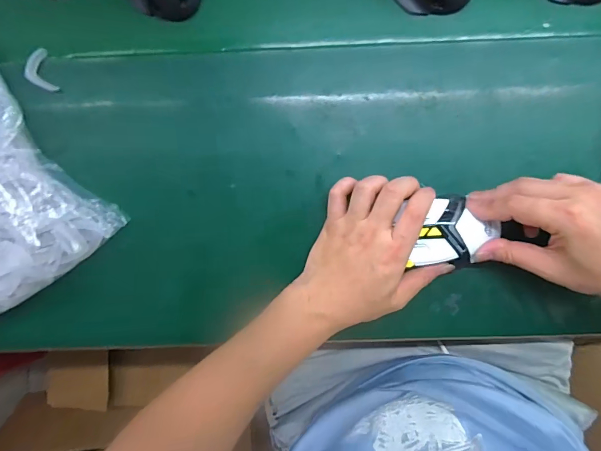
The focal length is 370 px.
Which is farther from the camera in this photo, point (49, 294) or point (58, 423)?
point (58, 423)

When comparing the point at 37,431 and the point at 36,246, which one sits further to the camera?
the point at 37,431

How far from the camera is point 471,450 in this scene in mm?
318

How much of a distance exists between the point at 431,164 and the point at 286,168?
0.485 feet

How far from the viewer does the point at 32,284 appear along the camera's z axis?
402 mm

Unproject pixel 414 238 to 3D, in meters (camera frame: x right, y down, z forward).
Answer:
(0.104, 0.010, 0.325)

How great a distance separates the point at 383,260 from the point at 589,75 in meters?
0.281

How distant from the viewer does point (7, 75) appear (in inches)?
15.26

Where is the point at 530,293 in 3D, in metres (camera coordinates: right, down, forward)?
(0.229, 0.066, 0.352)

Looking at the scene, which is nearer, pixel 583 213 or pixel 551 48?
pixel 583 213

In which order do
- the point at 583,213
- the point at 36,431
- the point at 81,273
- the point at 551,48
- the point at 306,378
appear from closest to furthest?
1. the point at 583,213
2. the point at 551,48
3. the point at 81,273
4. the point at 306,378
5. the point at 36,431

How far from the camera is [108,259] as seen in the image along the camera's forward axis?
0.407 metres

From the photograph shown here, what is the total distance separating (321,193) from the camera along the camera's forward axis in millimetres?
374

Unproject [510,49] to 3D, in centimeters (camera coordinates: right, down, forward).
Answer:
(21.4, -17.8, 33.9)

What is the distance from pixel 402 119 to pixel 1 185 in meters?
0.380

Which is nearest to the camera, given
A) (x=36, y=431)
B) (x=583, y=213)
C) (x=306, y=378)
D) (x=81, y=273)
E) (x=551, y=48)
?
(x=583, y=213)

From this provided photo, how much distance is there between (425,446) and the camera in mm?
340

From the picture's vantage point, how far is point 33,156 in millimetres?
391

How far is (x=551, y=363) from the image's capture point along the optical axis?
1.476ft

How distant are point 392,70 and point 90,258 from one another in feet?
1.191

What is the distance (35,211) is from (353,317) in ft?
1.031

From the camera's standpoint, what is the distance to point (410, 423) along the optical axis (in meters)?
0.358

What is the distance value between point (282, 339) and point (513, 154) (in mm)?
281
